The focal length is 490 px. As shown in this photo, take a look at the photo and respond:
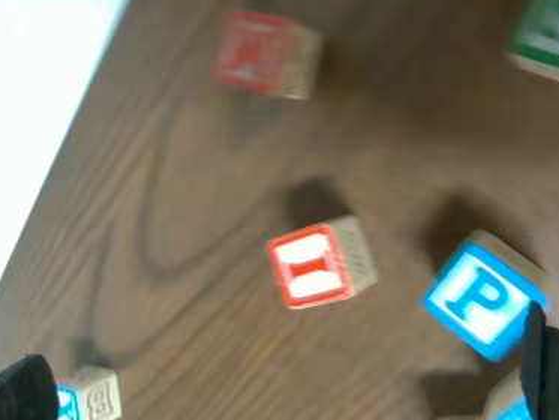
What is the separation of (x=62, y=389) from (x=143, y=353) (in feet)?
0.17

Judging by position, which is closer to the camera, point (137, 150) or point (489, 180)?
point (489, 180)

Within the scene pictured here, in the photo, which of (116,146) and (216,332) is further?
(116,146)

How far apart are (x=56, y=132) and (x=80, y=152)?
0.093ft

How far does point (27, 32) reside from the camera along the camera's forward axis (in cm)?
26.5

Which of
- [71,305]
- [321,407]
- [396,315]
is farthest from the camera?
[71,305]

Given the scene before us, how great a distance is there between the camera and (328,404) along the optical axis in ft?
0.76

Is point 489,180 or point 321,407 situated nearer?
point 489,180

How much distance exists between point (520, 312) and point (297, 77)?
12.5cm

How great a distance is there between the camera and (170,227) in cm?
27.0

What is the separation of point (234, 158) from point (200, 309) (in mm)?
85

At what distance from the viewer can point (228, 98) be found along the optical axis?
0.798ft

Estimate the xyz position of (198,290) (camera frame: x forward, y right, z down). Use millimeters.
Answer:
(264, -44, 43)

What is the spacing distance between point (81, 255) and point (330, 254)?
191 millimetres

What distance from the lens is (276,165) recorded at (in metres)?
0.23

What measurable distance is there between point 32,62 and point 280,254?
0.19 m

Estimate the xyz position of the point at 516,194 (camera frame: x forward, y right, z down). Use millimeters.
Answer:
(182, 89, -6)

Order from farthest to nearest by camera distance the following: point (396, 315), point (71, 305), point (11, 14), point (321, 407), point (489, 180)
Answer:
point (71, 305)
point (11, 14)
point (321, 407)
point (396, 315)
point (489, 180)

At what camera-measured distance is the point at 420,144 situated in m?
0.20

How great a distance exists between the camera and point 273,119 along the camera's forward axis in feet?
0.76

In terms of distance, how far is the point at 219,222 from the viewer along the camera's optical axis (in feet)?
0.83

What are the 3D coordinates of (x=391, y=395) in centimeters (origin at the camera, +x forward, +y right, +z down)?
(21.4, 4.9, 8.1)

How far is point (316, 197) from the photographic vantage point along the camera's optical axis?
0.734 ft
